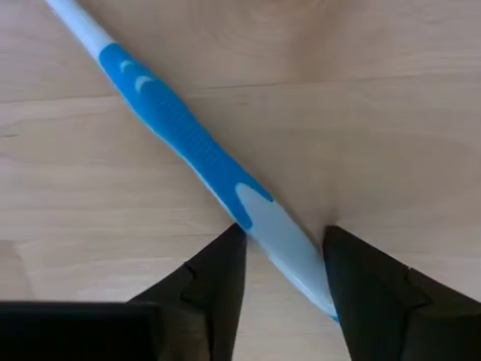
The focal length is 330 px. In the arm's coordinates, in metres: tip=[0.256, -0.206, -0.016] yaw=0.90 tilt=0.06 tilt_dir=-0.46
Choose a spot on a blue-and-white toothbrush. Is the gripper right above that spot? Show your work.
Blue-and-white toothbrush: pixel (248, 202)
Going straight down, the gripper lands at: (285, 238)
Gap right in the picture ≈ -0.012 m
Gap up in the picture ≈ 0.020 m
Picture right, in the arm's axes = (cos(yaw), sin(yaw)) = (cos(0.90), sin(0.90)) = (0.622, 0.783)
Picture up, in the arm's axes = (-sin(yaw), cos(yaw)) = (-0.783, 0.622)
Move = gap right × picture right + gap up × picture up = -0.012 × (0.622, 0.783) + 0.020 × (-0.783, 0.622) = (-0.023, 0.003) m
New position = tip + move = (0.256, -0.206) + (-0.023, 0.003) = (0.233, -0.203) m
Distance to move = √((-0.023)² + 0.003²) = 0.023 m
Lined up (within 0.02 m)? 0.023 ≥ 0.02, so no
